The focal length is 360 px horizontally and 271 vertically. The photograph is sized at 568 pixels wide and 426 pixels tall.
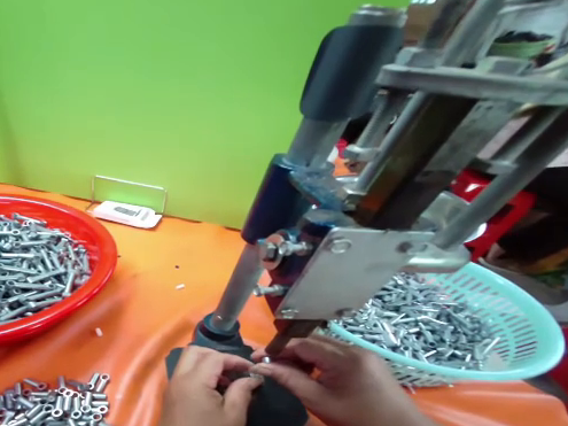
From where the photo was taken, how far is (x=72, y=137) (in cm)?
59.3

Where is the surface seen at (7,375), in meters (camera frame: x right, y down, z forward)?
(-0.275, 0.215, 0.268)

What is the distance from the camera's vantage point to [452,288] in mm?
620

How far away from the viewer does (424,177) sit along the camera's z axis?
0.188m

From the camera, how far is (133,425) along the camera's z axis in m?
0.271

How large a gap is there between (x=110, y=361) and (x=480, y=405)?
1.370ft

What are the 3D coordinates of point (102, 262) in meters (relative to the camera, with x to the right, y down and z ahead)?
(-0.196, 0.064, 0.368)

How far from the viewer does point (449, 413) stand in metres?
0.425

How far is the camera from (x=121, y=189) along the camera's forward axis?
2.165 ft

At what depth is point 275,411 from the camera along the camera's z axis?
31.7 centimetres

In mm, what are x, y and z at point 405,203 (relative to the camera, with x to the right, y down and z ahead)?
(50, -3, 197)

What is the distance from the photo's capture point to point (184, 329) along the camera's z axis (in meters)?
0.418

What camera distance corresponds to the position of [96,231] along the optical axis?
422 mm

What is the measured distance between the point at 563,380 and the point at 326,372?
5.058 ft
